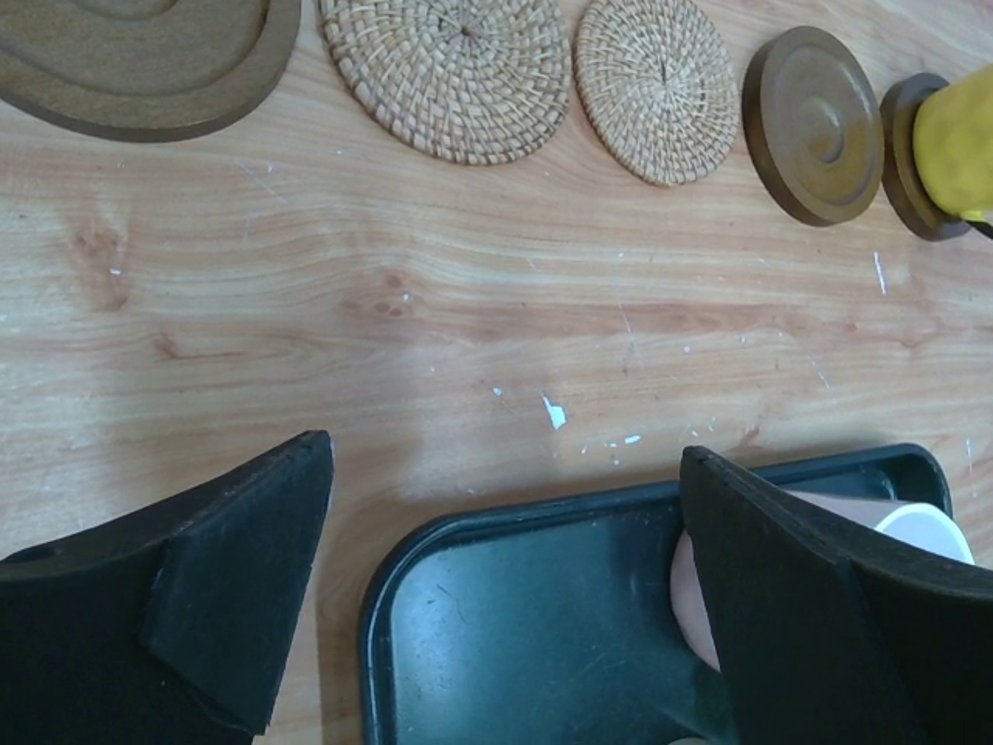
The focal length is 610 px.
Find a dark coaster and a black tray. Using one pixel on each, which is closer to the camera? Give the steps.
Dark coaster: at (812, 117), depth ≈ 33.4 cm
Black tray: at (518, 624), depth ≈ 23.7 cm
Compare the depths: 23.7 < 33.4
Closer to the camera: black tray
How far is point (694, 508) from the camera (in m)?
0.14
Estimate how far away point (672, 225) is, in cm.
29.0
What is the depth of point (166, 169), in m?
0.19
